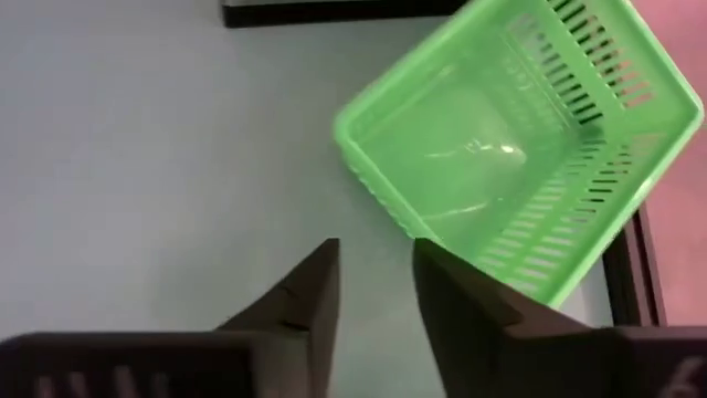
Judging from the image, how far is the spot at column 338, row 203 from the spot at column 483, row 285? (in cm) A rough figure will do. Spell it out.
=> Eleven centimetres.
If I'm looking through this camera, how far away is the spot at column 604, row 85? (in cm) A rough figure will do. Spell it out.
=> Twenty centimetres.
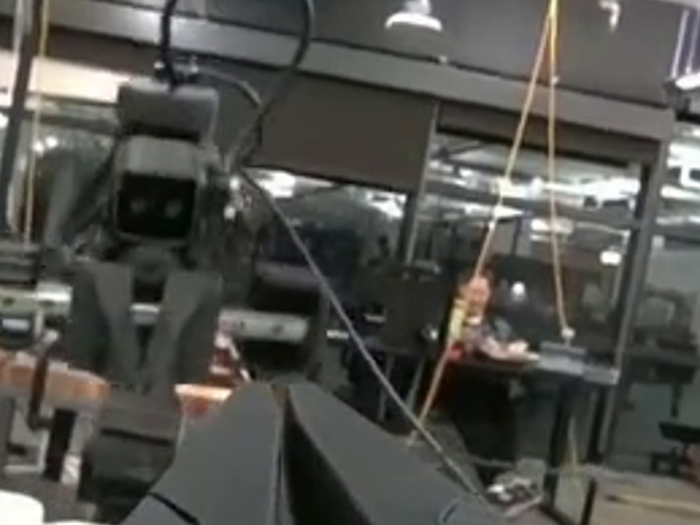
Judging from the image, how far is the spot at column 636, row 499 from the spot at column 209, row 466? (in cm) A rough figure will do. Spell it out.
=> Five hundred seven centimetres.
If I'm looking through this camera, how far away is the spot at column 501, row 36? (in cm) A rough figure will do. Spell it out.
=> Four hundred ninety-five centimetres.
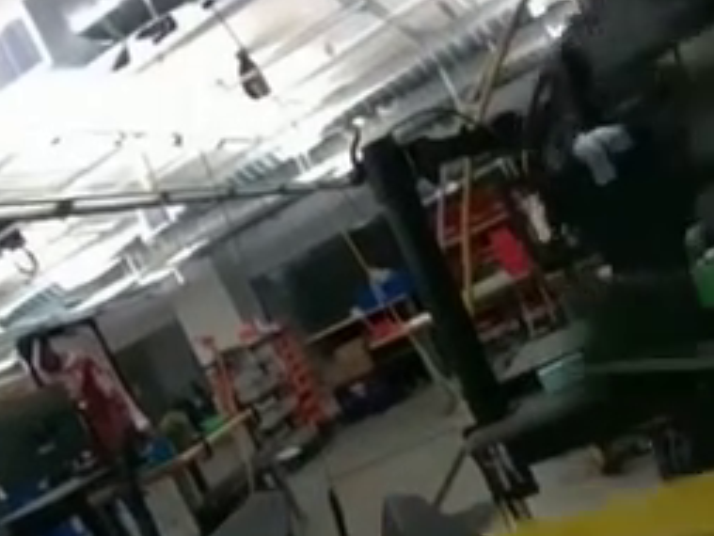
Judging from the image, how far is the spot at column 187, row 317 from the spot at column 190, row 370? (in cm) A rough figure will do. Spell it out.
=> Thirty-one centimetres.
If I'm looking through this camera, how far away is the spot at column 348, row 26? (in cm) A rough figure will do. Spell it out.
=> Five hundred seventeen centimetres.
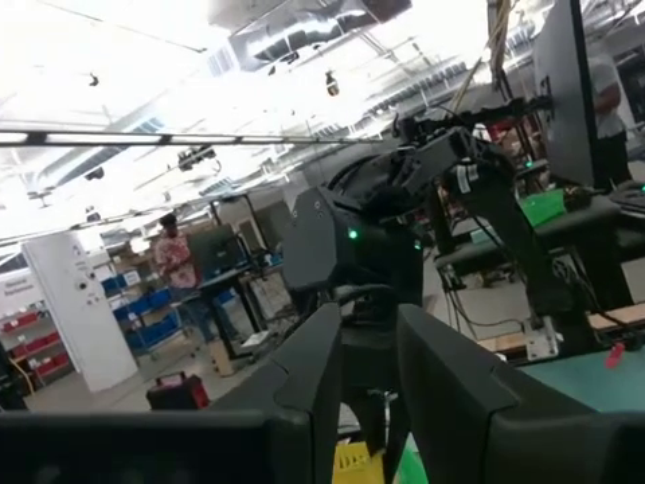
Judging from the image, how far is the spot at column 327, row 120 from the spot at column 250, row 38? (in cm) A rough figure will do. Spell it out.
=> One hundred sixty-four centimetres.
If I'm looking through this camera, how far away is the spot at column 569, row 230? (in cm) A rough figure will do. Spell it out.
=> One hundred centimetres.
